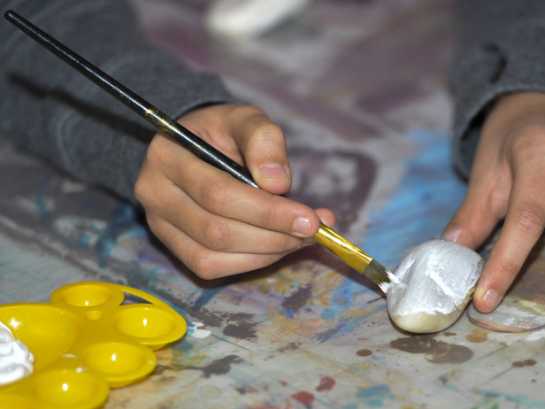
A gripper closing on the small smooth rock near x=433, y=286 needs an opening of about 42 mm.
The true length of the paintbrush near x=199, y=149, not its pixel size, is 186 mm.
